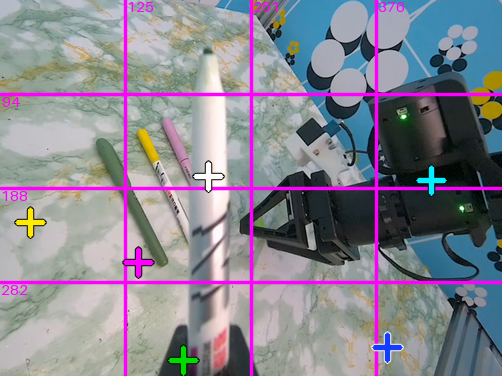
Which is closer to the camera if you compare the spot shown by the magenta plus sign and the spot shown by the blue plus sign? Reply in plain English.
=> The spot shown by the magenta plus sign is nearer the lens.
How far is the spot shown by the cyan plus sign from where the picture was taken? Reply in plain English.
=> It's roughly 11.3 in from the lens.
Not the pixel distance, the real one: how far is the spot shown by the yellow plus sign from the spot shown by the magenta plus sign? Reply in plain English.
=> Roughly 3.9 in in a straight line.
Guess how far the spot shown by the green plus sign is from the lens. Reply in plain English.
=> Maybe 3.0 in.
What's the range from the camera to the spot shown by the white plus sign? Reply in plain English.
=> The camera is 2.7 in from the spot shown by the white plus sign.
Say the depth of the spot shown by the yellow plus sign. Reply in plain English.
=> Close to 9.3 in.
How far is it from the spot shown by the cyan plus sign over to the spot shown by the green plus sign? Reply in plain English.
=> About 10.7 in.
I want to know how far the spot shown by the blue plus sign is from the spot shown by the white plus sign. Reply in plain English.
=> Best guess: 19.0 in.
